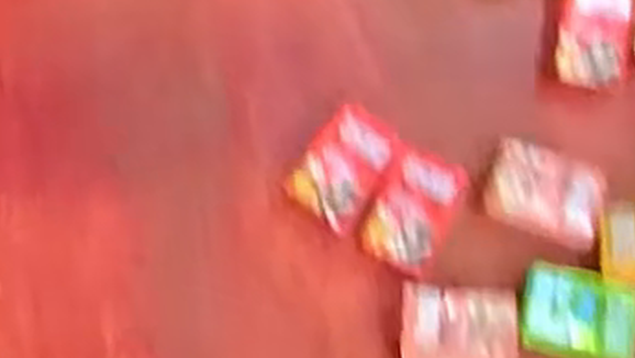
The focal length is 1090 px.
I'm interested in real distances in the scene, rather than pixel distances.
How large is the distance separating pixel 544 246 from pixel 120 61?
4.22 inches

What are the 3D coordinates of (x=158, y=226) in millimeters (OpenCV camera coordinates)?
(-37, 11, 251)

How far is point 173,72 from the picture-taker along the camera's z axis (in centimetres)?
26.0

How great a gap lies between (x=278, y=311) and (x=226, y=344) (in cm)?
1.4

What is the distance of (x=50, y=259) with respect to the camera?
24.5 centimetres

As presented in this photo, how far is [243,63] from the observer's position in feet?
0.860

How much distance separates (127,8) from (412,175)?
79 mm

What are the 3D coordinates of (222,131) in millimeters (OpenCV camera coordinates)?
(-23, -11, 259)

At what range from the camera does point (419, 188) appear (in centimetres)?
24.6

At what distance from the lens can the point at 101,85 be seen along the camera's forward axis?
0.842 ft

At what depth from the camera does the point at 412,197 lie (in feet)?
0.805

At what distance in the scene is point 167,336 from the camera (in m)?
0.244

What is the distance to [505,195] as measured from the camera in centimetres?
25.0

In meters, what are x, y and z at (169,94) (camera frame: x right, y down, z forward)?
(-0.035, -0.020, 0.259)

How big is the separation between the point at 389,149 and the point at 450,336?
0.044 m

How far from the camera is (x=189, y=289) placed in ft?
0.811

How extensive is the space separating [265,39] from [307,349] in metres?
0.075

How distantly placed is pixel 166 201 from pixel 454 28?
8.0cm
